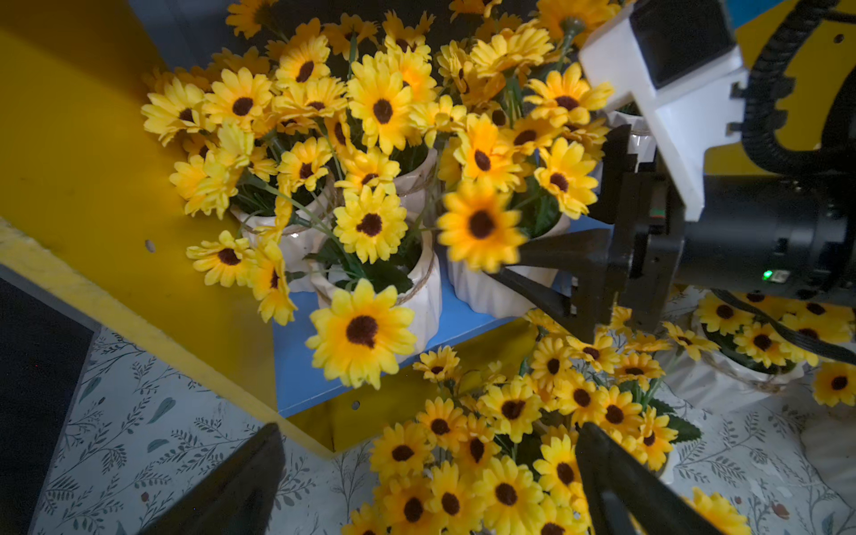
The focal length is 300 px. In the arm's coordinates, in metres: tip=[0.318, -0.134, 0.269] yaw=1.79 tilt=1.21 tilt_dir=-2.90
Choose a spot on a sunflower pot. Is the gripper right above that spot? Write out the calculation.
Sunflower pot: at (486, 294)
Going straight down, the gripper lands at: (439, 490)
Offset right in the image ≈ 0.040 m
Offset up in the image ≈ 0.114 m
Image right, in the arm's axes = (cos(yaw), sin(yaw)) = (cos(1.79), sin(1.79)) = (-0.217, 0.976)
Image up, in the arm's axes = (-sin(yaw), cos(yaw)) = (-0.976, -0.217)
Move = offset right × image right + offset up × image up = 0.040 × (-0.217, 0.976) + 0.114 × (-0.976, -0.217) = (-0.120, 0.014) m
New position = tip + move = (0.318, -0.134) + (-0.120, 0.014) = (0.198, -0.120) m
Distance to move = √((-0.120)² + 0.014²) = 0.121 m
Lined up (within 0.02 m)? 0.121 ≥ 0.02, so no
